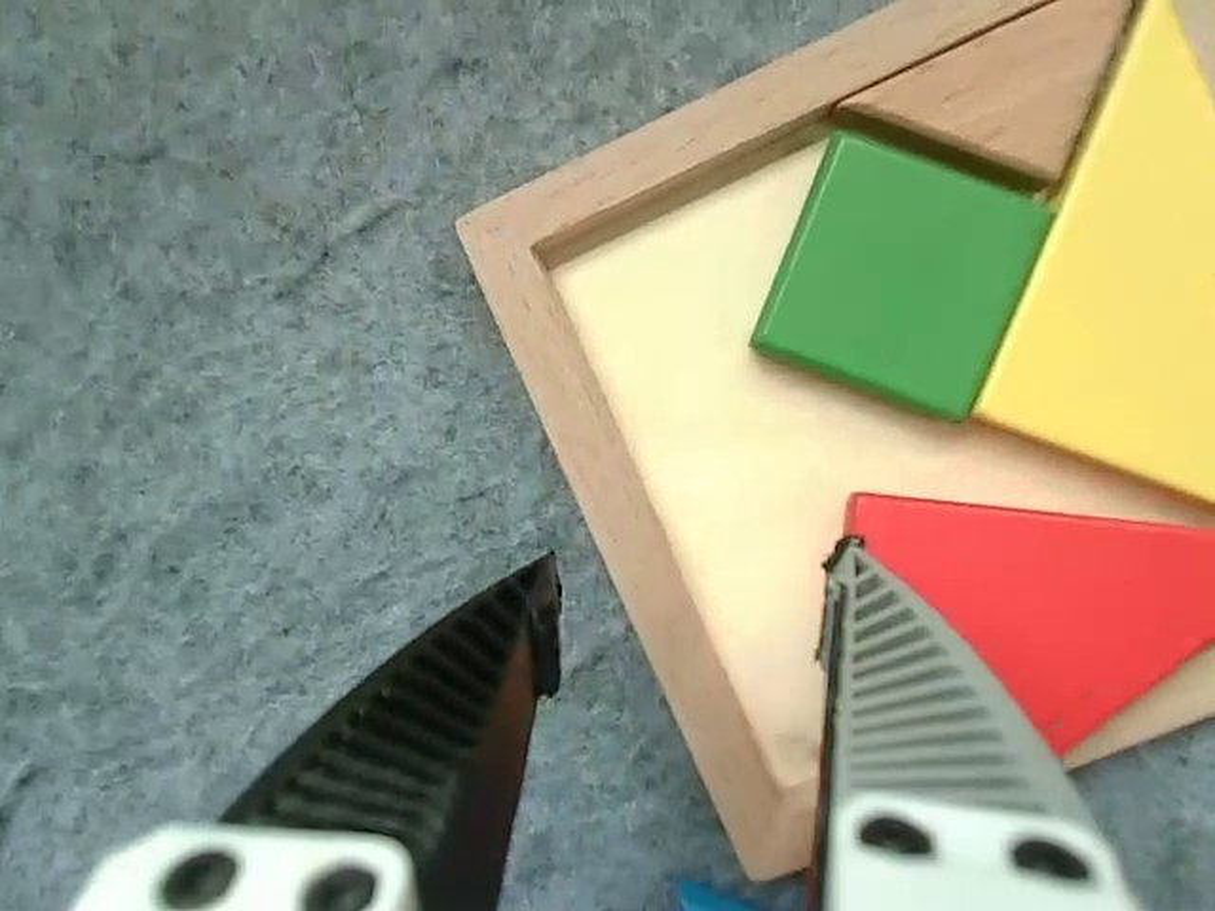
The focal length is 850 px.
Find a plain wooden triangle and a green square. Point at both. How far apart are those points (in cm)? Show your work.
Plain wooden triangle: at (1007, 95), depth: about 13.1 cm
Green square: at (908, 257), depth: about 13.2 cm
Gap across the image: about 2.8 cm
Depth gap = 13.2 - 13.1 = 0.1 cm
Total distance = sqrt(gap across the image^2 + depth gap^2) = sqrt(2.8^2 + 0.1^2) = 2.8 cm
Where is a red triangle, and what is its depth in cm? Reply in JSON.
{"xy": [1083, 608], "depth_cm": 13.4}
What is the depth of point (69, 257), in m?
0.158
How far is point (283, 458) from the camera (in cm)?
15.6
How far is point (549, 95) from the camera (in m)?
0.147
